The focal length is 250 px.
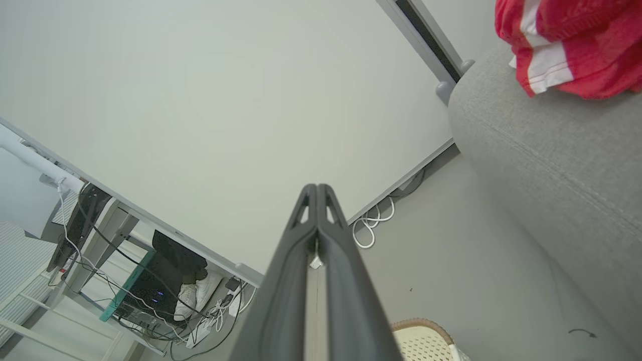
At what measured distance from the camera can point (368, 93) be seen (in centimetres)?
68.2

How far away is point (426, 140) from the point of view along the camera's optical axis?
0.754 meters

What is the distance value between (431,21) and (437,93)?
0.595 ft

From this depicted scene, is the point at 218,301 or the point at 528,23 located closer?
the point at 528,23

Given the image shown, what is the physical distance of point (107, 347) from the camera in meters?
2.118

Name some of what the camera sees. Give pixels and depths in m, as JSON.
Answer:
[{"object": "seat", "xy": [562, 160], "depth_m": 0.213}]

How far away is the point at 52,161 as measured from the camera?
3.279ft

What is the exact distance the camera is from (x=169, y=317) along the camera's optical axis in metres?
1.643

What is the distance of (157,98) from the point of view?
0.679 metres

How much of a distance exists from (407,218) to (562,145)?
2.008ft

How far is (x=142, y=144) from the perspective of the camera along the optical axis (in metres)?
0.747

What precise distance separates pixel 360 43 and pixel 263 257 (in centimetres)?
82.6

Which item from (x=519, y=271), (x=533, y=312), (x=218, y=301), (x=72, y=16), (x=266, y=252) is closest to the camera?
(x=533, y=312)

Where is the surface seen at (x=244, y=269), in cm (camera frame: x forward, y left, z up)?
(101.4, 30.7, -36.9)

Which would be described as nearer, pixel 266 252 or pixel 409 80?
pixel 409 80

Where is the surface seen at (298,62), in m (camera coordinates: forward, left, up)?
(0.640, 0.054, 0.308)

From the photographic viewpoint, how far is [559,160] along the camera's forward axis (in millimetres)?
215

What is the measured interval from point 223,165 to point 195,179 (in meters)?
0.112
